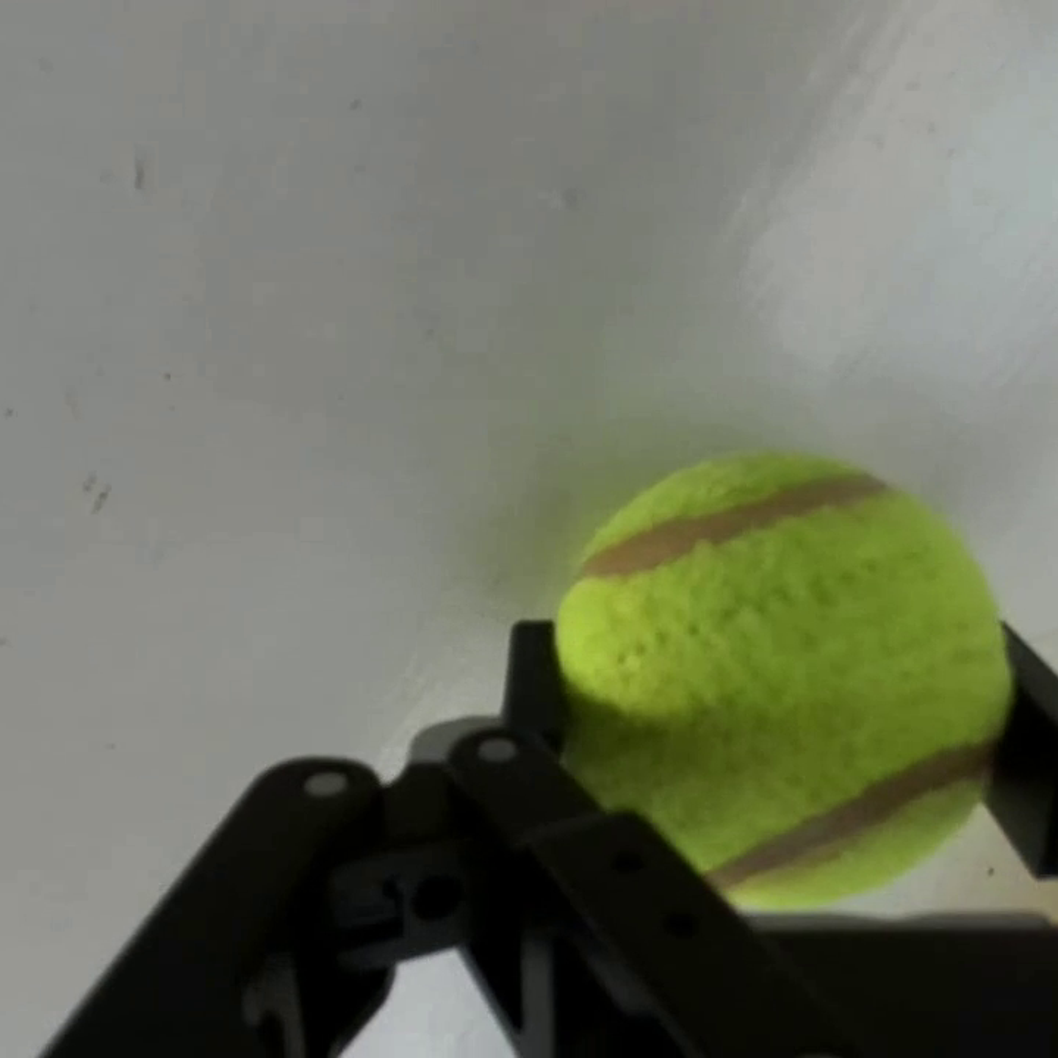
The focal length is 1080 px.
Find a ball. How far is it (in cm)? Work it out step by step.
Position in the image: (779, 678)
Edges: (599, 528), (972, 814)
Size in pixels = √((972 − 599)² + (814 − 528)²) = 470 px
True size ≈ 6.2 cm
Depth = focal length × true size ÷ size in pixels = 1080 × 6.2 ÷ 470 = 14.2 cm
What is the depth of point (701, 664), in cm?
13.3
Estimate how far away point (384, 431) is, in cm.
17.5
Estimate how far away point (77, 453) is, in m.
0.175
